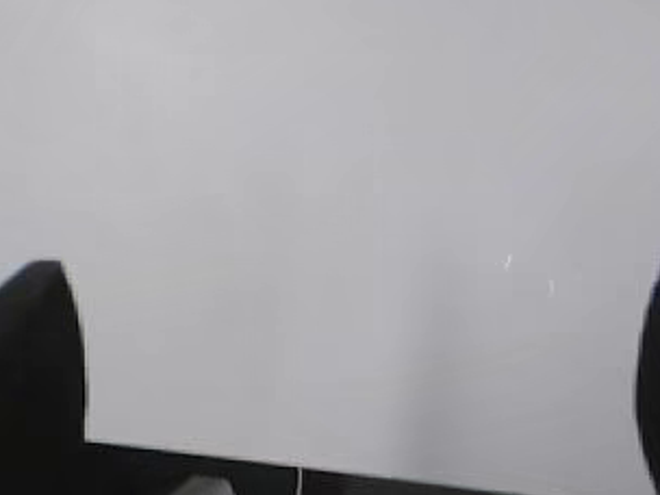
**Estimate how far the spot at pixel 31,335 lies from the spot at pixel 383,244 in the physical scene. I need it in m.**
0.180 metres

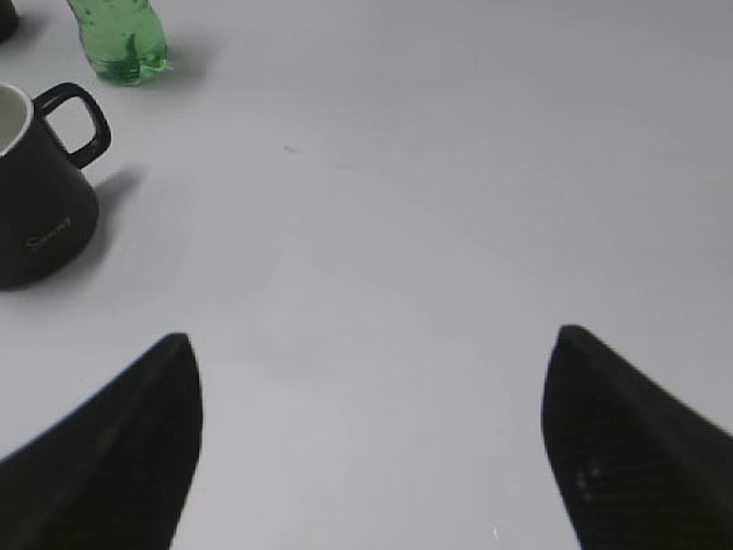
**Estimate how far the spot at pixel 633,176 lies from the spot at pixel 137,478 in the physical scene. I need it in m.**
0.412 metres

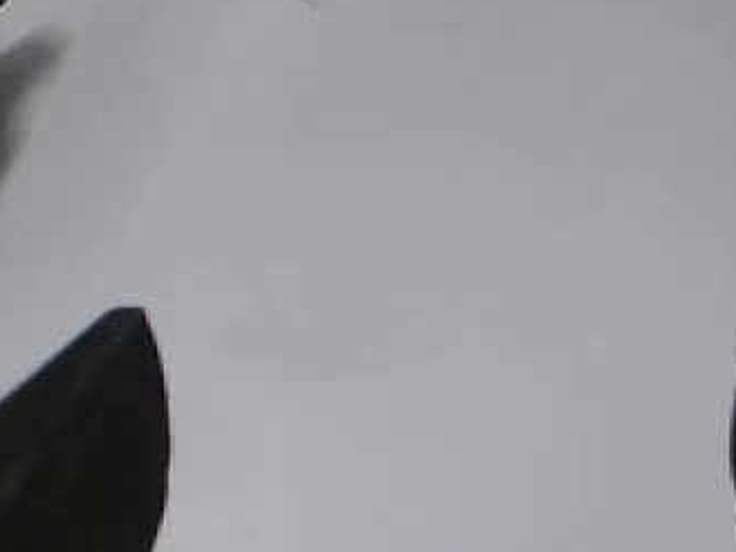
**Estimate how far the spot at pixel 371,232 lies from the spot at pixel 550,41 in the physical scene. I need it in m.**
0.116 metres

